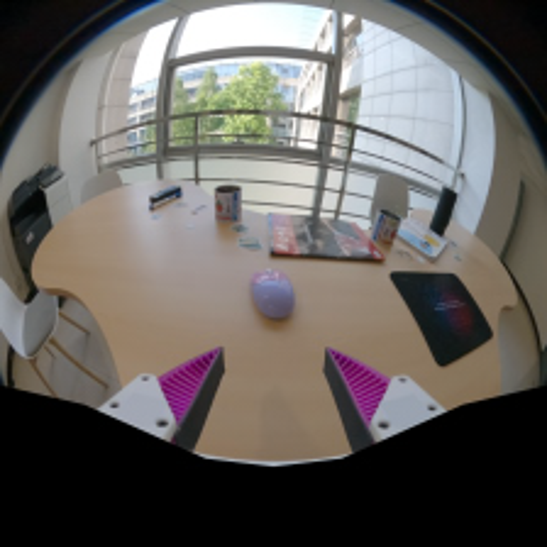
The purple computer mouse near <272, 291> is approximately 5.8 cm in width.
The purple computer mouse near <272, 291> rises 3.9 cm from the tabletop.
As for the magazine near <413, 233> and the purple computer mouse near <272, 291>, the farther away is the magazine.
